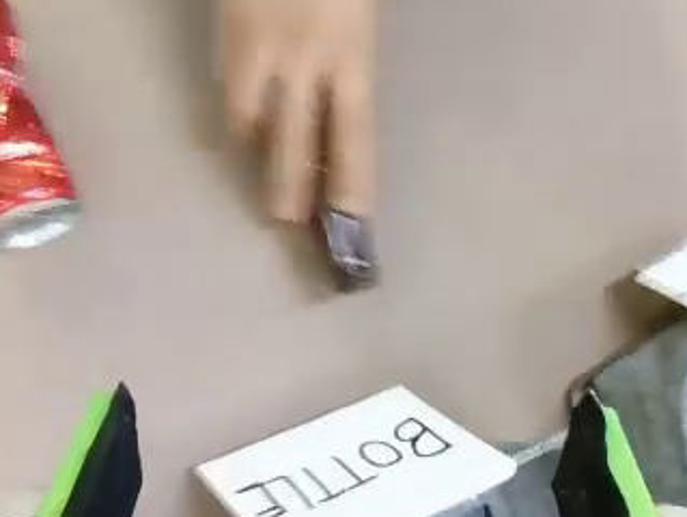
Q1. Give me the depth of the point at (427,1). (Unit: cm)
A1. Roughly 56.7 centimetres

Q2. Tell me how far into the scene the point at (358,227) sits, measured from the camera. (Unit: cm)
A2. Roughly 43.8 centimetres

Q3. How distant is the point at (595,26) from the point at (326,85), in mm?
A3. Roughly 371 millimetres

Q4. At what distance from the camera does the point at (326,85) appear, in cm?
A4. Roughly 40.8 centimetres

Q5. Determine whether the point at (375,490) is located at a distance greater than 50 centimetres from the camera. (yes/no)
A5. No

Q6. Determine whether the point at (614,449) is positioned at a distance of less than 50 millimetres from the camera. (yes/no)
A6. No

